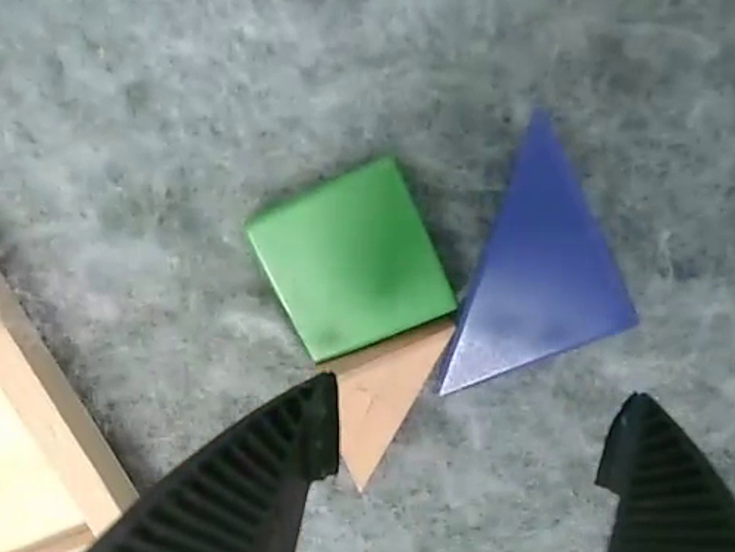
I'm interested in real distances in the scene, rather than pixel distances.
* **direct distance the spot at pixel (110, 540)–the spot at pixel (401, 307):** 8 cm
* **straight-line distance the spot at pixel (635, 402) to the spot at pixel (445, 498):** 7 cm
* **estimated 3D distance, the spot at pixel (462, 297) to the spot at pixel (219, 159):** 6 cm
